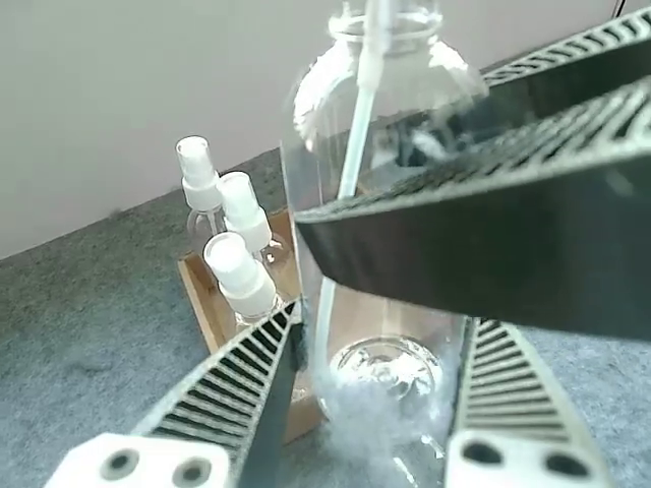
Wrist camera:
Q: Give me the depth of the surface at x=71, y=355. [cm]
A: 35 cm
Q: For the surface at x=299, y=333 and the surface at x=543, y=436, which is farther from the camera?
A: The surface at x=299, y=333
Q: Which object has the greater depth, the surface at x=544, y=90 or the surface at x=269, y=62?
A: The surface at x=269, y=62
